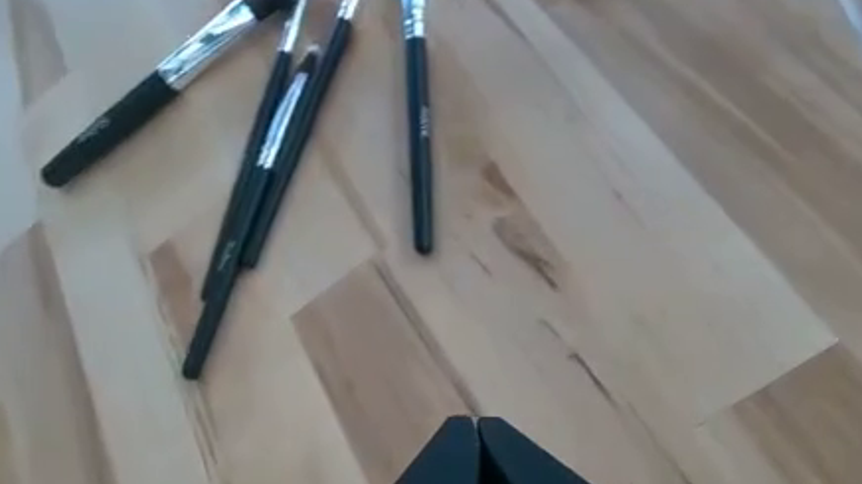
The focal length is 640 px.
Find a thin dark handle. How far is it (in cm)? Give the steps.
Position in the image: (131, 111)
Endpoints: (48, 182), (166, 83)
Apparent size = sqrt((166 - 48)^2 + (182 - 83)^2) = 154 px
True size ≈ 7.0 cm
Depth = focal length * true size / apparent size = 640 * 7.0 / 154 = 29.1 cm
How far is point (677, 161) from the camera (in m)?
0.19
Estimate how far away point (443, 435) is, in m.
0.10
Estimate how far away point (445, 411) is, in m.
0.20
